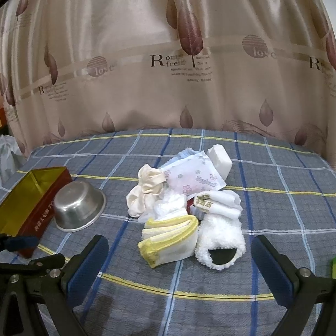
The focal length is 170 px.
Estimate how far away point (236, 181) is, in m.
0.350
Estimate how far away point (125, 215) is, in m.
0.289
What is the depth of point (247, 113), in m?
0.475
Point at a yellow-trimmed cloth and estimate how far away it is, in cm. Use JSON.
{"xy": [169, 239], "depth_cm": 17.4}
